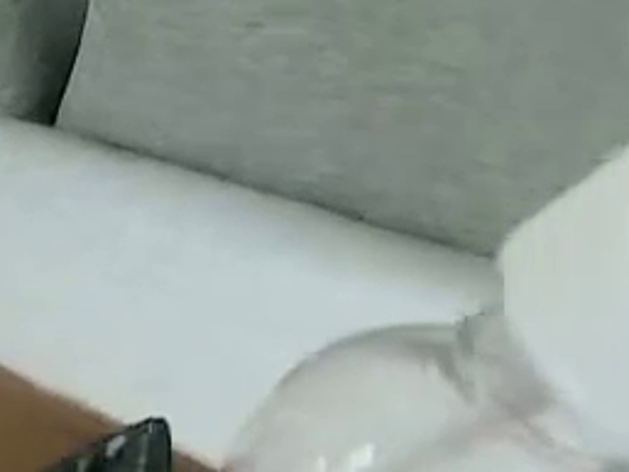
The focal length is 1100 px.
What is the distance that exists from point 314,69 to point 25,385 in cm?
14.7

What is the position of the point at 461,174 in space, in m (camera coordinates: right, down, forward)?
(0.040, -0.017, 0.304)

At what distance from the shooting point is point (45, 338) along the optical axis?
0.252 metres

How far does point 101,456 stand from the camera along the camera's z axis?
0.117 metres

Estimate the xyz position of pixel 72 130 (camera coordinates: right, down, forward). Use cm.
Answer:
(-7.4, -3.2, 33.5)

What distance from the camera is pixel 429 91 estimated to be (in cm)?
28.9

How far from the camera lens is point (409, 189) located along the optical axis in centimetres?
31.2

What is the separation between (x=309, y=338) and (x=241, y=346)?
0.77 inches

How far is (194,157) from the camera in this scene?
32.7 centimetres

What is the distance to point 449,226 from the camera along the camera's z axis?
317 millimetres

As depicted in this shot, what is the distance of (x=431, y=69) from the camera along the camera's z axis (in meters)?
0.284

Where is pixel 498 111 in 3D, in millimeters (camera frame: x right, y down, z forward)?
(47, -32, 288)

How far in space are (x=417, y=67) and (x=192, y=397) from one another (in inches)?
4.03

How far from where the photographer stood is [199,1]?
0.929ft

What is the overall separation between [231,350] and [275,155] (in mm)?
71

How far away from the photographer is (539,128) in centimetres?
28.9

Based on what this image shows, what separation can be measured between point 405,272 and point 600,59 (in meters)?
0.083
